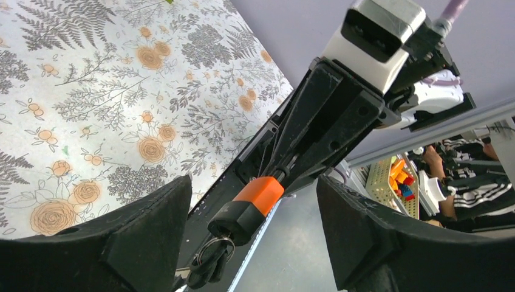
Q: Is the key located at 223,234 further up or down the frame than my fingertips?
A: down
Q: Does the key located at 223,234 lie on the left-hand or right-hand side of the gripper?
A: left
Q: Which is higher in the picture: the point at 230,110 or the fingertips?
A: the point at 230,110
